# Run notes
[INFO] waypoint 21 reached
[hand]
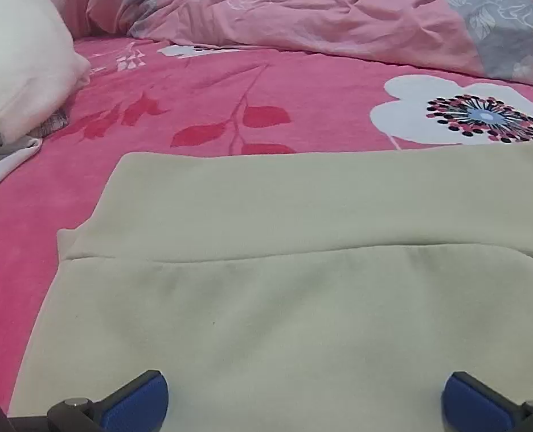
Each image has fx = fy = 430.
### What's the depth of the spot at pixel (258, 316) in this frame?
6.1 inches

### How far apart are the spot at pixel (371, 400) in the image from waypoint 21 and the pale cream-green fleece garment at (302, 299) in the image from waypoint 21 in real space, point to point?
1.8 inches

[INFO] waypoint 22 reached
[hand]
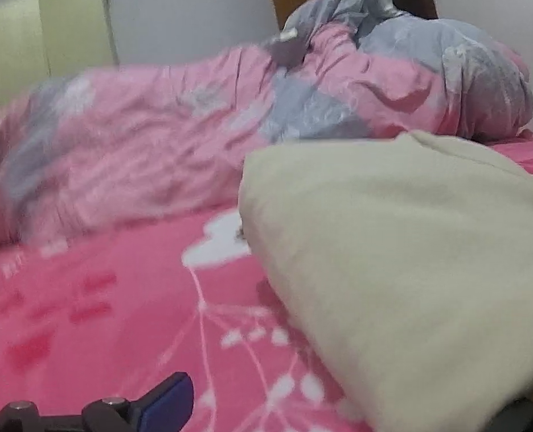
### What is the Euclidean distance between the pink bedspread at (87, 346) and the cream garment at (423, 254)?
9.8 inches

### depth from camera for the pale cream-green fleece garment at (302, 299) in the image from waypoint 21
6.2 inches

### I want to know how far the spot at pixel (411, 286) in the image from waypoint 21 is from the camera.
6.3 inches

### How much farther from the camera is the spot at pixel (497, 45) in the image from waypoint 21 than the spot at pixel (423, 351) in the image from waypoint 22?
14.4 inches

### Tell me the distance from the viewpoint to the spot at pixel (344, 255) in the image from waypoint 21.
6.7 inches

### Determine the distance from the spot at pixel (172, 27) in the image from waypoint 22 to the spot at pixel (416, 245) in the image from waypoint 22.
106.6 inches

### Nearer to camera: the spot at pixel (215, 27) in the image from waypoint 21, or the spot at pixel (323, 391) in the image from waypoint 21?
The spot at pixel (323, 391) in the image from waypoint 21

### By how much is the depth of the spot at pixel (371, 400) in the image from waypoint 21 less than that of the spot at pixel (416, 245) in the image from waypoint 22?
1.7 inches

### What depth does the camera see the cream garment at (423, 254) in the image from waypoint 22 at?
6.6 inches

